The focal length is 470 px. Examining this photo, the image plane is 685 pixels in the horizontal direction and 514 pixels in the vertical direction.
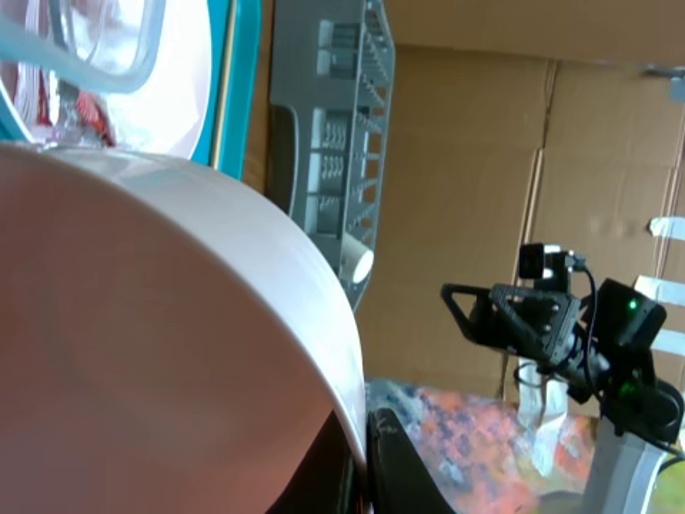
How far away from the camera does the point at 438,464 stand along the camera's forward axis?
1143 millimetres

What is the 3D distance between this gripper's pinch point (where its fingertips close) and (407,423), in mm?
1125

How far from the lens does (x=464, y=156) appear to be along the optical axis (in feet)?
3.478

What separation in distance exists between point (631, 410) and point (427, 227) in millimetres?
660

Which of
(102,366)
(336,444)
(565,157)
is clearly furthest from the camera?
(565,157)

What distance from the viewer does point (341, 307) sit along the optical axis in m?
0.102

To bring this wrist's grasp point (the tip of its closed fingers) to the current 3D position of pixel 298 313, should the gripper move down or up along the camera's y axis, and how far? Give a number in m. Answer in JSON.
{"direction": "up", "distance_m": 0.025}

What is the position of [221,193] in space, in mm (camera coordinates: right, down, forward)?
(-24, -13, 93)

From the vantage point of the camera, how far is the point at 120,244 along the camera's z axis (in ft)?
0.406

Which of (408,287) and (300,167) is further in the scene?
(408,287)

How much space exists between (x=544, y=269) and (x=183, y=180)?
1.559 feet

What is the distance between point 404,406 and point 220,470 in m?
1.058

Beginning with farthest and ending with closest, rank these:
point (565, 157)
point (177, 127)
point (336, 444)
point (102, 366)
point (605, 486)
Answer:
point (565, 157)
point (605, 486)
point (177, 127)
point (102, 366)
point (336, 444)

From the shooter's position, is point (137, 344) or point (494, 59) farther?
point (494, 59)

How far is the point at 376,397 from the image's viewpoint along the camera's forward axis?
3.746 feet

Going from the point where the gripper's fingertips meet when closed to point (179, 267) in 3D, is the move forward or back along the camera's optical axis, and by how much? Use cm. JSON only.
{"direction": "forward", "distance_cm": 3.3}

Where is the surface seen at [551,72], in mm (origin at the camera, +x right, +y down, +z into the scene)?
(473, -418, 1025)

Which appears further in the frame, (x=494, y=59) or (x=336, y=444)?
(x=494, y=59)

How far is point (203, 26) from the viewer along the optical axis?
326 mm

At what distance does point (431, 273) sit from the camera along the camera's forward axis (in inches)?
42.76

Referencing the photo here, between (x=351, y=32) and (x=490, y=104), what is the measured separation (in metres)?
0.632

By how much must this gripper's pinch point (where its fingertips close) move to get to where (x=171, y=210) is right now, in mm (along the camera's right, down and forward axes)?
(-29, -41, -22)

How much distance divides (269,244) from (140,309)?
0.069 metres

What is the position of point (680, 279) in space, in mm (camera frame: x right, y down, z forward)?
(778, 51, 1025)

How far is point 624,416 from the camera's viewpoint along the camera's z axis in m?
0.476

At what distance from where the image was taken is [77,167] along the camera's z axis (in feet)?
0.232

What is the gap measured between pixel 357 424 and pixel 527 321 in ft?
1.349
